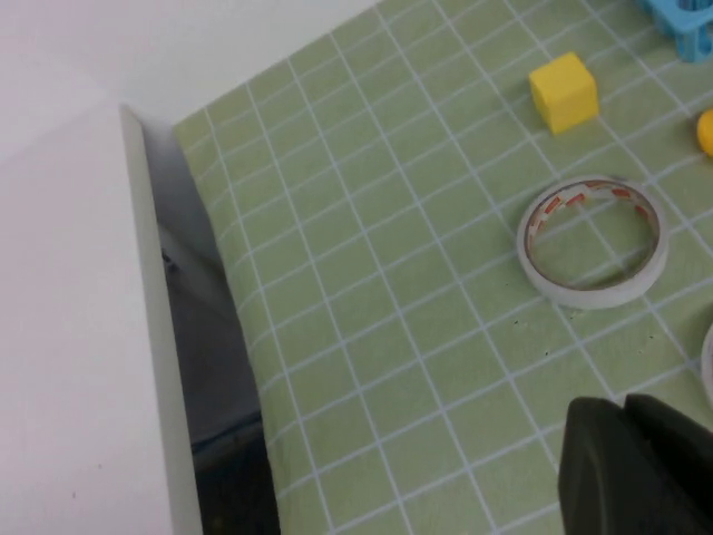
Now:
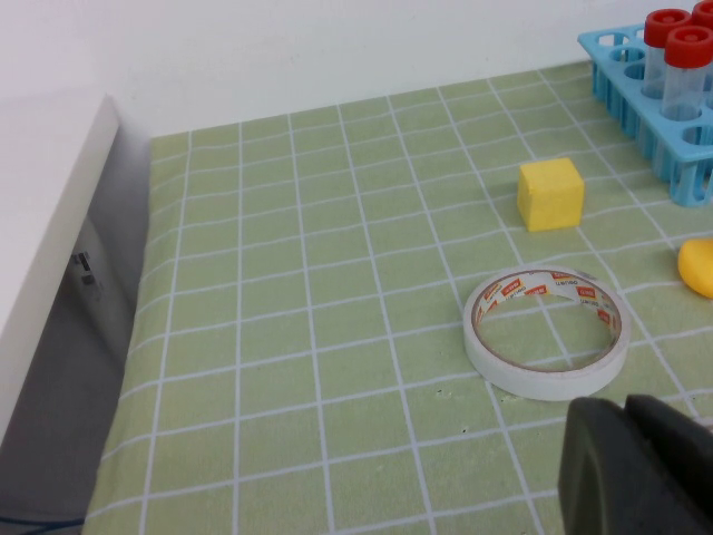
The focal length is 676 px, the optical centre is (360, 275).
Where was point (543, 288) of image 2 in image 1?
[580, 195]
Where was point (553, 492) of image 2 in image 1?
[632, 389]
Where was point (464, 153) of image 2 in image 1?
[468, 56]
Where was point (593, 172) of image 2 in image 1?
[598, 45]
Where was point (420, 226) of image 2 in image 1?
[451, 156]
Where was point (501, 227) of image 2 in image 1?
[527, 137]
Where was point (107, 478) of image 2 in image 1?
[279, 464]
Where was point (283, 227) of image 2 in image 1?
[329, 192]
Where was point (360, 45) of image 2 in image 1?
out of view
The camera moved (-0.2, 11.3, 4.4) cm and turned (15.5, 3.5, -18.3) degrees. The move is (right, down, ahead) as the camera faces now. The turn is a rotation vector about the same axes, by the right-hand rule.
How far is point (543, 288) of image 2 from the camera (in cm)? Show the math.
Same point in image 1: (580, 195)
Lens distortion: small
With the camera's turn undone = (580, 195) rotated by (-15.5, -3.5, 18.3) degrees = (524, 443)
Shift in y = 443 - 288 = 155 px
Pixels from centre = 443 - 275 = 168 px
Depth = (focal length * move down - pixels from centre * move ahead) / shift = (676 * 11.3 - 168 * 4.4) / 155 = (7638.8 - 739.2) / 155 = 6899.6 / 155 = 44.5 cm
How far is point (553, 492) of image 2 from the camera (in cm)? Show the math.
Same point in image 1: (632, 389)
Lens distortion: small
With the camera's turn undone = (632, 389) rotated by (-15.5, -3.5, 18.3) degrees = (527, 667)
Shift in y = 667 - 492 = 175 px
Pixels from centre = 667 - 275 = 392 px
Depth = (focal length * move down - pixels from centre * move ahead) / shift = (676 * 11.3 - 392 * 4.4) / 175 = (7638.8 - 1724.8) / 175 = 5914 / 175 = 33.8 cm
